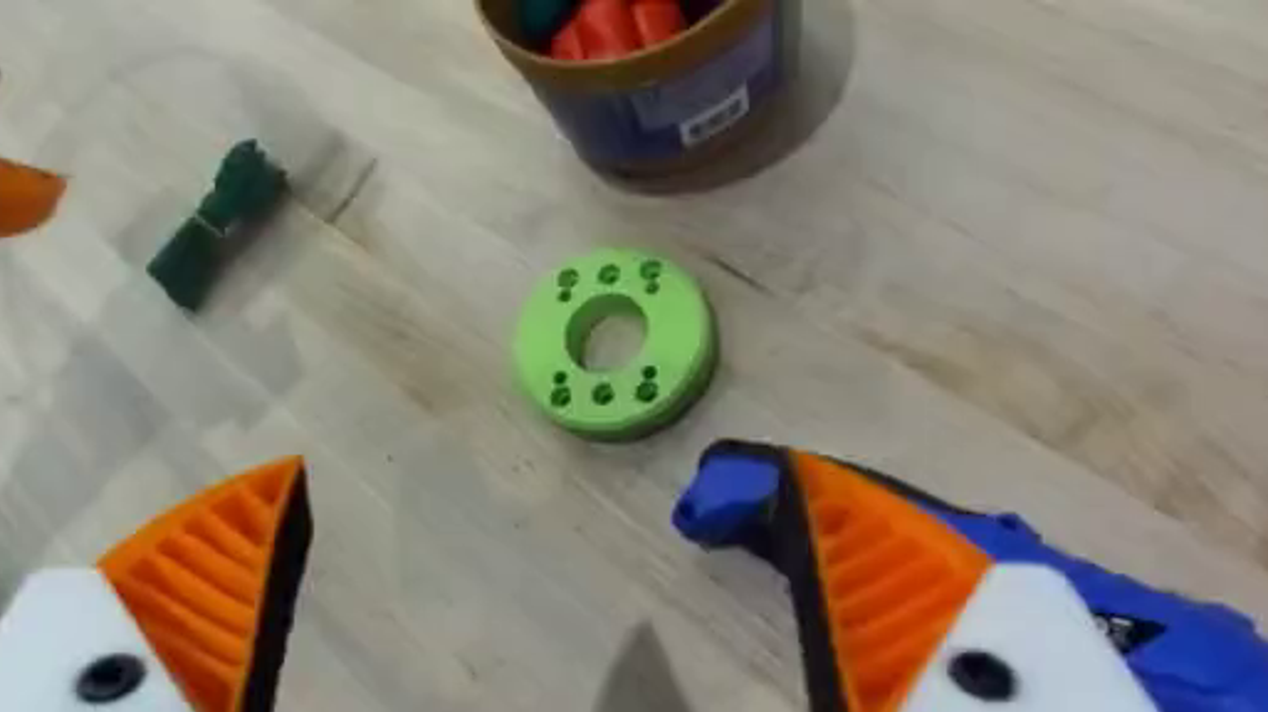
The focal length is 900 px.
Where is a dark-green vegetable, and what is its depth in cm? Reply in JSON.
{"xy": [218, 218], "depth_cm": 50.8}
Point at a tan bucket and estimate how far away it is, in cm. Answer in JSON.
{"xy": [673, 87], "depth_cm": 35.8}
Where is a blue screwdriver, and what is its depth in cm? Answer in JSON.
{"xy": [1222, 678], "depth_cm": 26.1}
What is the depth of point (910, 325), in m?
0.369
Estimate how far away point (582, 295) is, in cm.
40.5
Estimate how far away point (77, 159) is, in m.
0.602
